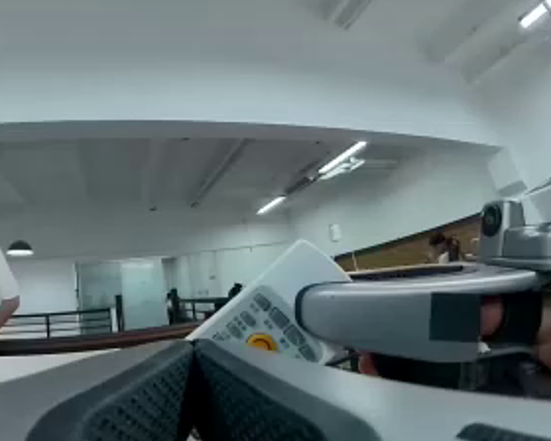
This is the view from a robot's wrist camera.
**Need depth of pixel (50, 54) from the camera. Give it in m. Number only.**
1.38

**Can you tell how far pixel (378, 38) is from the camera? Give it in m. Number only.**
2.86

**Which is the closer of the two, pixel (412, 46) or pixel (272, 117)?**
pixel (272, 117)

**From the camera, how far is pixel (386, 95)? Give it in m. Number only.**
2.79

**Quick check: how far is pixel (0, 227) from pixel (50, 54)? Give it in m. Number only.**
4.36

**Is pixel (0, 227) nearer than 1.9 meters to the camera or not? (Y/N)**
N.

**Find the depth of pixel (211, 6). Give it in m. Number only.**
1.96

